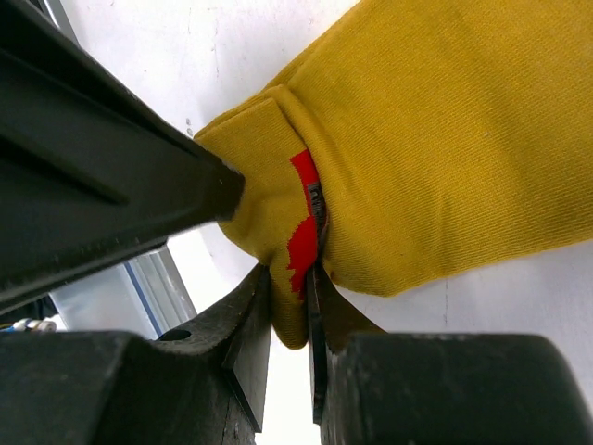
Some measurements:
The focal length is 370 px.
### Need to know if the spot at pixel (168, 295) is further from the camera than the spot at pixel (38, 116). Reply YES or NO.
YES

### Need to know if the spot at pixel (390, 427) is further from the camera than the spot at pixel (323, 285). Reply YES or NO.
NO

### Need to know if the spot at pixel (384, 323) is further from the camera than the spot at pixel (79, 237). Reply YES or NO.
YES

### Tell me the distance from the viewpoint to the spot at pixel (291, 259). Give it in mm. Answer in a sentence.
It's roughly 122 millimeters from the lens.

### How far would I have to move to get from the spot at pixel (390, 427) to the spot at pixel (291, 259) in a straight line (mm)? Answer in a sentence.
That's roughly 94 millimeters.

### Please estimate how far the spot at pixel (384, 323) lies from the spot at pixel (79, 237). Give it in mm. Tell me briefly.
Around 113 millimeters.

